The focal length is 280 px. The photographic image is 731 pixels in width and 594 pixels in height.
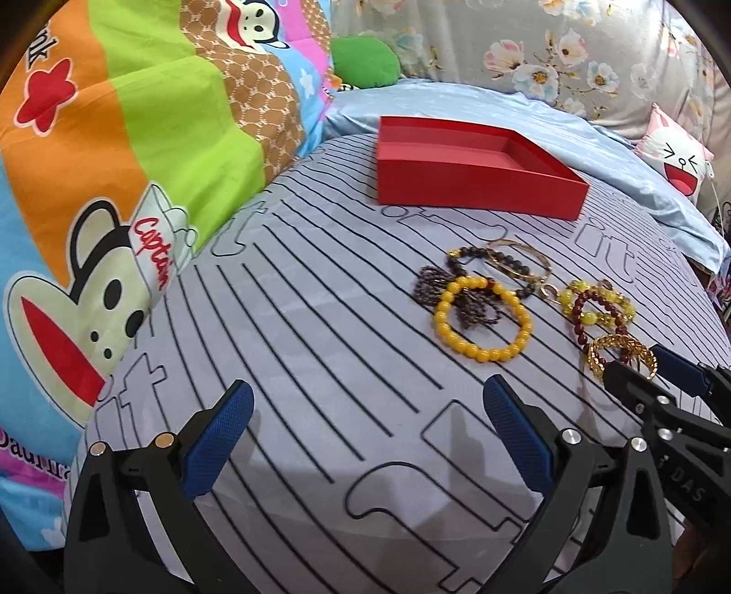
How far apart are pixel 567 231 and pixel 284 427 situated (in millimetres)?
307

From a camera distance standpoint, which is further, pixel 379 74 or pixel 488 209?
pixel 379 74

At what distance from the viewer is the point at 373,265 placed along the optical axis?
0.672 ft

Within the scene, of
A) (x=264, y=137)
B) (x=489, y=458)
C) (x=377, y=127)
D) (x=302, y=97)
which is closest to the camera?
(x=489, y=458)

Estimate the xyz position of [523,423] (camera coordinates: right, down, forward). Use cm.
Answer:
(5.0, 4.0, 7.2)

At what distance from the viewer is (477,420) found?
0.125 m

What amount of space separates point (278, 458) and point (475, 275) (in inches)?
6.92

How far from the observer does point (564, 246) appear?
219mm

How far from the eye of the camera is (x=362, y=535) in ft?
0.291

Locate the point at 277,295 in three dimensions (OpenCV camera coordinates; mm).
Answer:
(-61, -1, 188)

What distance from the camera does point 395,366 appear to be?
0.150 m

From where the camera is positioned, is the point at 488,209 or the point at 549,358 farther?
the point at 488,209

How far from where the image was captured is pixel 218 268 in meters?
0.210

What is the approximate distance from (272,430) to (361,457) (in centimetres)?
4.6

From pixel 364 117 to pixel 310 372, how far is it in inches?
19.27

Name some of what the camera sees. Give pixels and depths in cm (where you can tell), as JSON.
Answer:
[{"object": "gold chain bracelet", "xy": [617, 352]}, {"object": "empty red box", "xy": [475, 169], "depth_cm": 22.5}, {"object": "colourful cartoon quilt", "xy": [114, 160]}, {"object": "yellow bead bracelet", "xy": [482, 320]}]

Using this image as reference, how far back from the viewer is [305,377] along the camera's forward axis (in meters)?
0.146

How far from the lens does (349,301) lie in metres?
0.183
